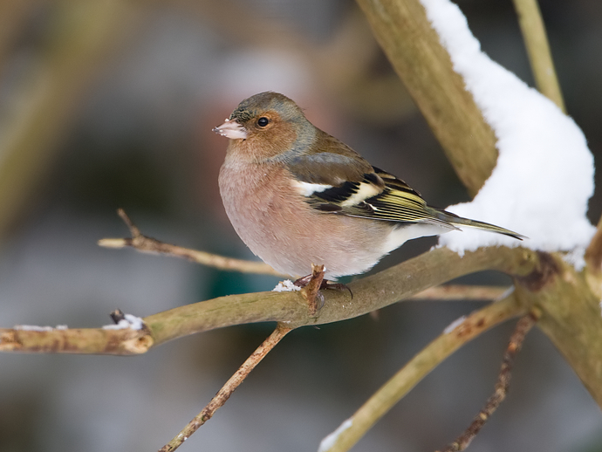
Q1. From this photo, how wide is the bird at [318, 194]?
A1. Close to 6.3 centimetres.

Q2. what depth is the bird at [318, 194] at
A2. 45.6 centimetres from the camera.

